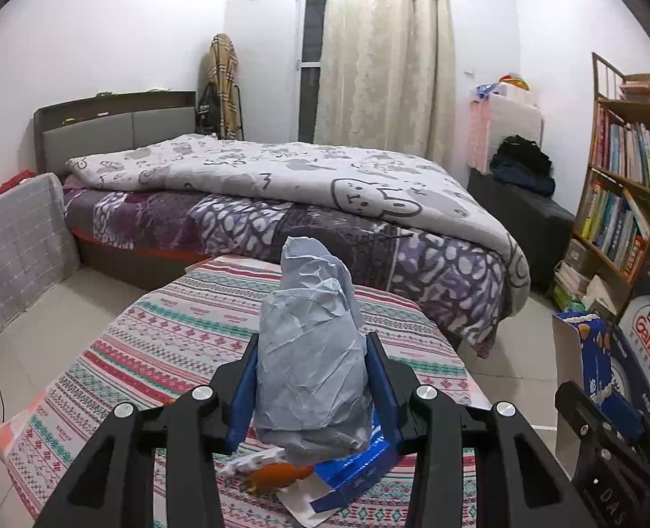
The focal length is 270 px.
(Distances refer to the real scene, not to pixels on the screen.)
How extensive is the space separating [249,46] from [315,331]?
305.3 centimetres

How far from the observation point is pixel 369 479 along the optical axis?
20.6 centimetres

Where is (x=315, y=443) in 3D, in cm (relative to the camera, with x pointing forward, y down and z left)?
(8.4, 6.5, 0.3)

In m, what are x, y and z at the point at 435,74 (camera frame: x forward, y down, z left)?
(1.835, -1.672, -0.980)

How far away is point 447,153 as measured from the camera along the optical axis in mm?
2100

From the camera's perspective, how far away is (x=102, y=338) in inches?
13.01

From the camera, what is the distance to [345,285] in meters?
0.116

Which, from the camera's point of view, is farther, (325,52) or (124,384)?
(325,52)

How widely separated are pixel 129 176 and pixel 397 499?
1.203 metres

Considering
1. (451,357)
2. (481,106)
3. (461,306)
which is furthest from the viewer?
(481,106)

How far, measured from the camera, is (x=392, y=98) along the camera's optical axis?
202.4cm

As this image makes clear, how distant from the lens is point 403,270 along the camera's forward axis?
21.12 inches

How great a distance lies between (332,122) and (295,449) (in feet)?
8.419

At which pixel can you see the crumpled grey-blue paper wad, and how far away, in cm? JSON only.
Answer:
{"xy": [311, 370], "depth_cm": 9.0}

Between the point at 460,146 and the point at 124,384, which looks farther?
the point at 460,146

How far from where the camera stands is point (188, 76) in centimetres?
178.9

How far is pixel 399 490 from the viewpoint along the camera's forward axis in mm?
204

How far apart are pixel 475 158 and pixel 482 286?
1.834 m
